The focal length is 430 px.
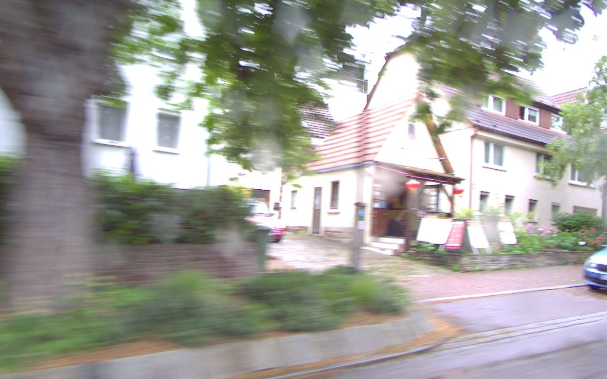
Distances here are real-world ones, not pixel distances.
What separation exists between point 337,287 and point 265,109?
2394 mm

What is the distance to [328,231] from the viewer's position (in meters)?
17.8

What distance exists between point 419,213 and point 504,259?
309 centimetres

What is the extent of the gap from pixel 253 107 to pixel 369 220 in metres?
11.3

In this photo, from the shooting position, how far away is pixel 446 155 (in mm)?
20504

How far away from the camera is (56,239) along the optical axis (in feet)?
13.5

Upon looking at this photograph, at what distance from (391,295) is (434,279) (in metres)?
5.02

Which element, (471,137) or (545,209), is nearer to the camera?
(471,137)

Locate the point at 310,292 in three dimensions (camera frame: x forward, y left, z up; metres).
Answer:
(5.28, -0.09, -1.23)

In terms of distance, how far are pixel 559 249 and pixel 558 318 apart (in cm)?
1025

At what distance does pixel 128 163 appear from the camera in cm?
962

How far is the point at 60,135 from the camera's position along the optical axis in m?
3.99

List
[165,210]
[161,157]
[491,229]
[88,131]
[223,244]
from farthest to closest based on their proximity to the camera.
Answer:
1. [491,229]
2. [161,157]
3. [223,244]
4. [165,210]
5. [88,131]

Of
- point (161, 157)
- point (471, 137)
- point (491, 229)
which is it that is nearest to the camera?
point (161, 157)

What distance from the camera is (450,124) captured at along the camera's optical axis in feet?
22.1

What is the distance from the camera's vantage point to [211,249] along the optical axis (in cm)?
846

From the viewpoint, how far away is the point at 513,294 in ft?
29.5

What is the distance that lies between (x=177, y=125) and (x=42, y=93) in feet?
28.9

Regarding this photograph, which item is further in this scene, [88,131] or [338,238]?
[338,238]

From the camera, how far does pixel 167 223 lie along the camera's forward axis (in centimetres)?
800

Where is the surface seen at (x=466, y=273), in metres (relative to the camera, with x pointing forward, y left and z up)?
(11.76, -4.42, -2.21)

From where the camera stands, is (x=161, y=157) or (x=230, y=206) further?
(x=161, y=157)

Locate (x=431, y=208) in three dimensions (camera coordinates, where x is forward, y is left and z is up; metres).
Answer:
(15.54, -4.54, -0.66)
